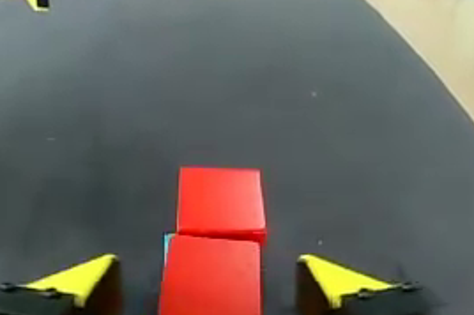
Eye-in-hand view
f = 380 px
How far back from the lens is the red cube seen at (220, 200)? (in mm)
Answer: 129 millimeters.
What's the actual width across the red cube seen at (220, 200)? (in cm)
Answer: 2.9 centimeters.
